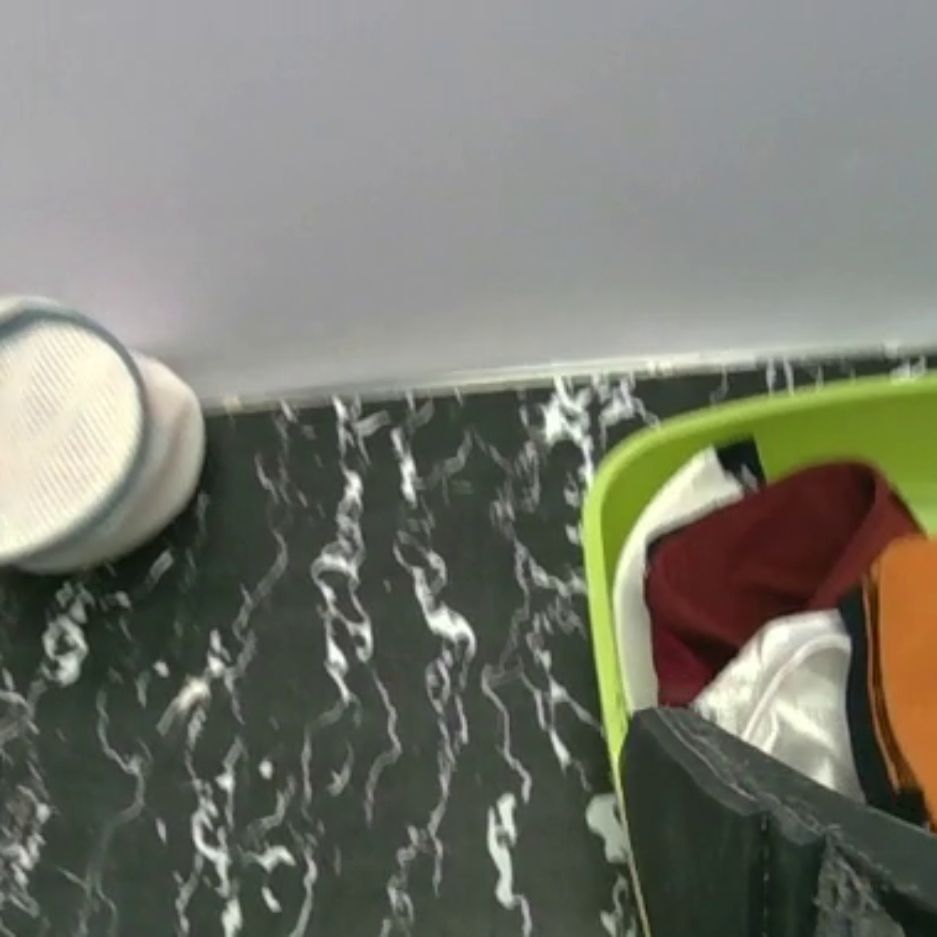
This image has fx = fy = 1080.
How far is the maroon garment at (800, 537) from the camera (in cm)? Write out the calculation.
Physical size ≈ 11.8 cm
Edges: (653, 633), (886, 483)
Apparent size = √((886 − 653)² + (633 − 483)²) = 277 px
Depth = focal length × physical size ÷ apparent size = 1080 × 11.8 ÷ 277 = 46.0 cm
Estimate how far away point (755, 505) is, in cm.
44.6
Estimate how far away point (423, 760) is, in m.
0.53
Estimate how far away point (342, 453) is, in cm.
65.1
